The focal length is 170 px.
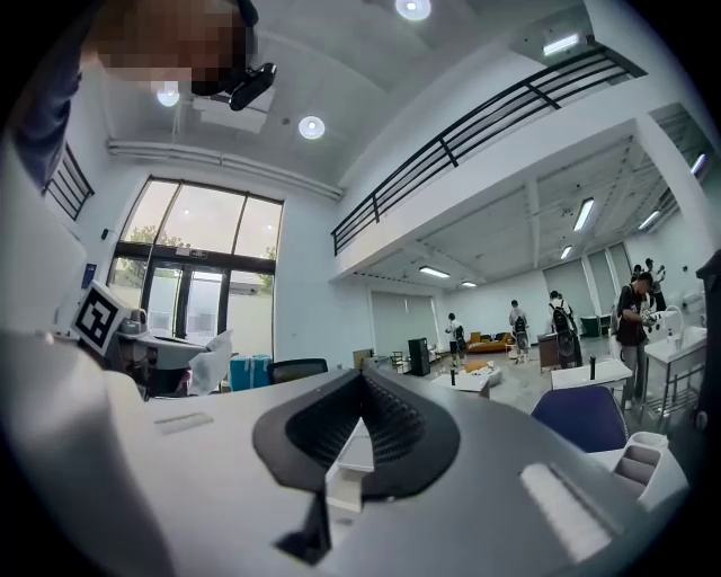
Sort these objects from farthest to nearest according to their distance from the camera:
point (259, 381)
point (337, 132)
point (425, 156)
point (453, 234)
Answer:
1. point (337, 132)
2. point (453, 234)
3. point (425, 156)
4. point (259, 381)

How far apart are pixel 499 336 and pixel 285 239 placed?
7.102 m

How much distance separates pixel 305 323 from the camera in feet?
10.514

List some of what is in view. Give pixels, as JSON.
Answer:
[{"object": "box", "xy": [350, 450]}]

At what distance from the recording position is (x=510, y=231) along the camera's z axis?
242.7 centimetres

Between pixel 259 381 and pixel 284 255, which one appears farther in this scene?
pixel 284 255

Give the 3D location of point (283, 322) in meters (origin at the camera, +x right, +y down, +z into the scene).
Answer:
(-1.499, 0.676, 2.967)

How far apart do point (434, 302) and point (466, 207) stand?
4.910 m

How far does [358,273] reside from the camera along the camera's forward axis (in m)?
4.254

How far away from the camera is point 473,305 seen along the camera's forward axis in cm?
575.7

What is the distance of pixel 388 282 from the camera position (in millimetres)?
4914

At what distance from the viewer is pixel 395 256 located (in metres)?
3.398

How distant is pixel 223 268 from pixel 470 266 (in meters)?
5.764

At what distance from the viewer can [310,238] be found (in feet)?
12.315

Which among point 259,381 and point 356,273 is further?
point 356,273

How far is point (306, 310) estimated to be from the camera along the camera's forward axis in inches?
129.47

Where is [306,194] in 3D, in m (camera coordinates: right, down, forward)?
(-1.478, -2.407, 4.002)

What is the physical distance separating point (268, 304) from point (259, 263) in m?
0.889
